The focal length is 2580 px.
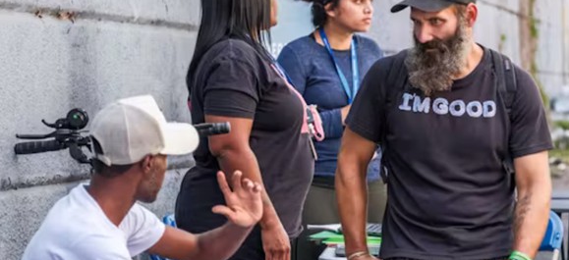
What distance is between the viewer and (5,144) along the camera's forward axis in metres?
9.77

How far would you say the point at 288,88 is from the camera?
920 cm

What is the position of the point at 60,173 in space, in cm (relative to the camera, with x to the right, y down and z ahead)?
(-95, 18, 1095)

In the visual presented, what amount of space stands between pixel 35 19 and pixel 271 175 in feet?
5.03

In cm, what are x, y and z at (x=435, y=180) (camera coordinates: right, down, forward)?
(48, 16, 821)

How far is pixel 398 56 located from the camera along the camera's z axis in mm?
8577

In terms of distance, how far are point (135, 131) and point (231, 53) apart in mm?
2397

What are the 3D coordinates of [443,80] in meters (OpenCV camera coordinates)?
(0.51, -0.16, 8.20)

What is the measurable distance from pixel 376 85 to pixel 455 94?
0.37 m

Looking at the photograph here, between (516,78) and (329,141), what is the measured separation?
3970 mm

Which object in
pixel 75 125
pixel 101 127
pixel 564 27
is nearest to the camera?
pixel 101 127

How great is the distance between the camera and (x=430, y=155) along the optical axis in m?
8.23

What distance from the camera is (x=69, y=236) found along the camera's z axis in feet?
21.6

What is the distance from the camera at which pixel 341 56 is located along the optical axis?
12.7 meters

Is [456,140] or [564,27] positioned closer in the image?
[456,140]

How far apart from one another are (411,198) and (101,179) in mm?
1803

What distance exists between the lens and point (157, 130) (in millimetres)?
6554

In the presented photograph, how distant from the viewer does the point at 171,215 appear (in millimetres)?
12550

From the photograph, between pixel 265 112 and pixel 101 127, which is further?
pixel 265 112

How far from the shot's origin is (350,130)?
8.67m

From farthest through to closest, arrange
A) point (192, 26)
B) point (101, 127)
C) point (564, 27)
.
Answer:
1. point (564, 27)
2. point (192, 26)
3. point (101, 127)

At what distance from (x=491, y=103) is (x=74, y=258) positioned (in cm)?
210
